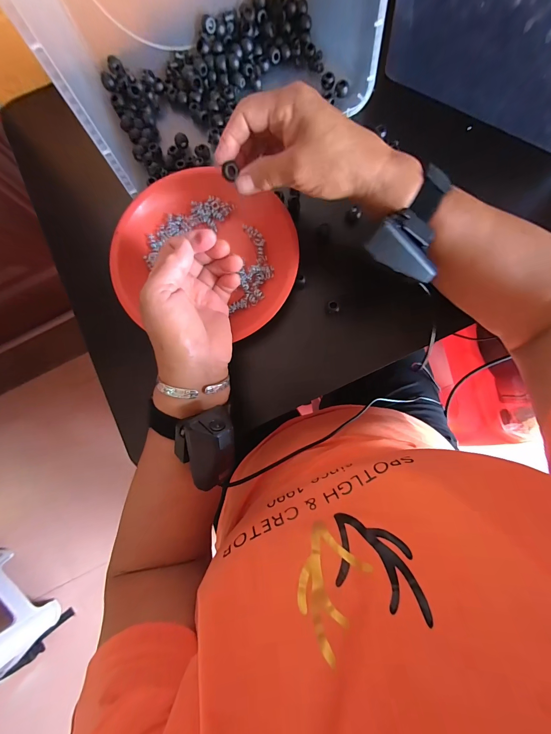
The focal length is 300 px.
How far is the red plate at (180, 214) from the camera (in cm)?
32.9
